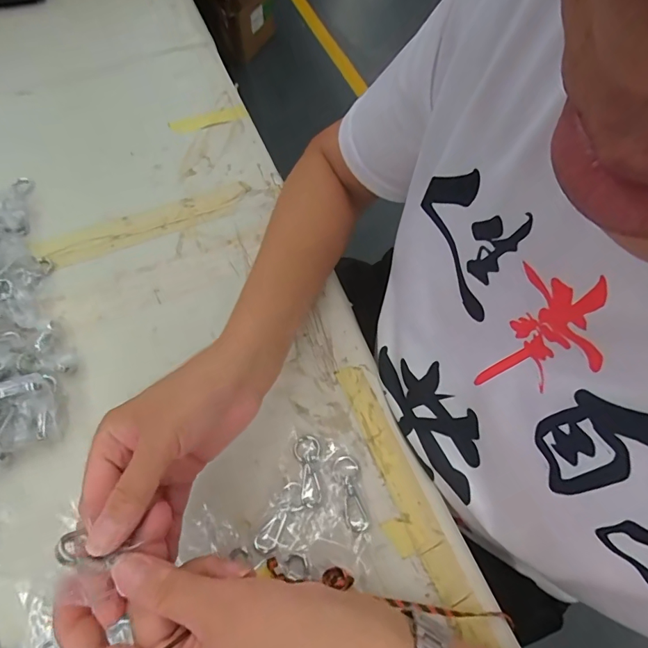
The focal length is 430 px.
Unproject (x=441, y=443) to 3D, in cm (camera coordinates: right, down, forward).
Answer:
(9.2, 9.4, 33.9)

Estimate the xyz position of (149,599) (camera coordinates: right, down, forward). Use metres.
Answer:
(-0.095, 0.151, 0.237)

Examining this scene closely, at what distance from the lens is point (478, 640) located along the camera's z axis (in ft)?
1.014

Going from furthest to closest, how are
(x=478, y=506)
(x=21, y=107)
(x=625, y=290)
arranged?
(x=21, y=107) > (x=478, y=506) > (x=625, y=290)

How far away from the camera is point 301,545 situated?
13.00 inches

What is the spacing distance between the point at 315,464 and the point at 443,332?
151mm

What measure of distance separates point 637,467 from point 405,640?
6.10 inches

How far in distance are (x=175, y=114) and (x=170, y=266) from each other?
360 millimetres

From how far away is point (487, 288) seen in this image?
27.3cm

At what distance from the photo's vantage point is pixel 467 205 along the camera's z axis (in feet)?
0.876

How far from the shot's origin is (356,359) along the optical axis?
399 millimetres

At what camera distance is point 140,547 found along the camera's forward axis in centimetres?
25.8

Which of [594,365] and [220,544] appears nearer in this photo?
[594,365]

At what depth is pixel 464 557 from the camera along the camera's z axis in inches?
12.83

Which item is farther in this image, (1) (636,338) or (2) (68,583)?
(2) (68,583)

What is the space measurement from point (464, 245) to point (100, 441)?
26.3 centimetres

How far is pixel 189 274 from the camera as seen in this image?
1.483 ft

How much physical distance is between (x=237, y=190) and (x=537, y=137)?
353mm

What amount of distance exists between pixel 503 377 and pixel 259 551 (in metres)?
0.222

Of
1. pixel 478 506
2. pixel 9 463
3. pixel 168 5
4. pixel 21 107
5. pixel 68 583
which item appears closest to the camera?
pixel 68 583

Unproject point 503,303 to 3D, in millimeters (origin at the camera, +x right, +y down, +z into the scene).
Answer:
(111, -13, 267)

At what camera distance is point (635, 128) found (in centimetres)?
7.5

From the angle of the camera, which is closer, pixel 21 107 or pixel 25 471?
pixel 25 471
